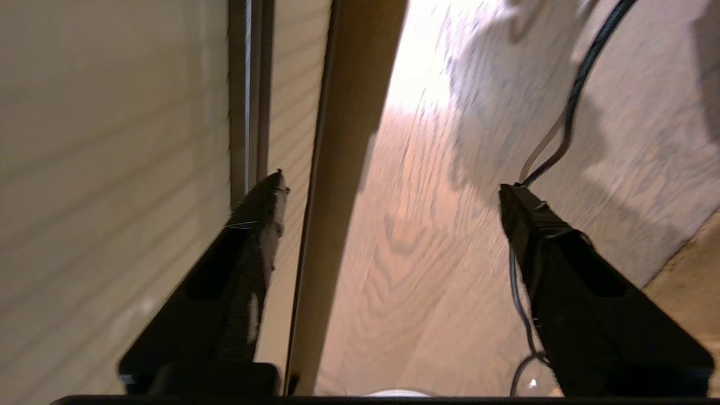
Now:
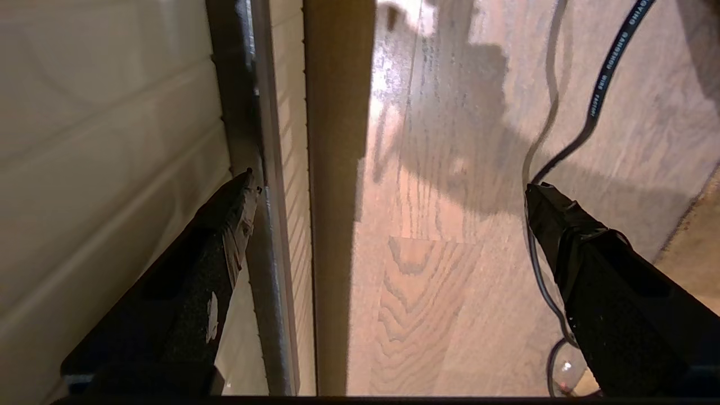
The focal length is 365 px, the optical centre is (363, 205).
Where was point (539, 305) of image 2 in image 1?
[514, 314]
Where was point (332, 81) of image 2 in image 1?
[359, 55]
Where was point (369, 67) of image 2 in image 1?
[395, 45]
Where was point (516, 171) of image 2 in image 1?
[514, 175]
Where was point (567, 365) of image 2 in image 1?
[533, 383]
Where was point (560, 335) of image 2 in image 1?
[530, 350]
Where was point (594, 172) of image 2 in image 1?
[588, 194]
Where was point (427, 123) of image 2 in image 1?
[437, 111]
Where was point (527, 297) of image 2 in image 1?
[506, 304]
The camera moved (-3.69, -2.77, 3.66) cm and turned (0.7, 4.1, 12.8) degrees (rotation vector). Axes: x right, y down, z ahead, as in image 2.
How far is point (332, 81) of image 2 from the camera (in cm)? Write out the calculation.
Same point in image 1: (359, 55)
Lens distortion: small
Corrected for the turn = (359, 55) rotated by (-0.7, -4.1, -12.8) degrees = (300, 67)
Shift in x = 300 - 332 = -32 px
Pixels from centre = 300 - 363 = -63 px
Depth = (focal length × move right - pixels from centre × move ahead) / shift = (365 × (-3.69) - (-63) × 3.66) / (-32) = (-1346.85 - (-230.58)) / (-32) = -1116.27 / (-32) = 34.9 cm
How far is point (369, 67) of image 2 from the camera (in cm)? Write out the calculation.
Same point in image 1: (395, 45)
Lens distortion: small
Corrected for the turn = (395, 45) rotated by (-0.7, -4.1, -12.8) degrees = (333, 50)
Shift in x = 333 - 369 = -36 px
Pixels from centre = 333 - 363 = -30 px
Depth = (focal length × move right - pixels from centre × move ahead) / shift = (365 × (-3.69) - (-30) × 3.66) / (-36) = (-1346.85 - (-109.8)) / (-36) = -1237.05 / (-36) = 34.4 cm
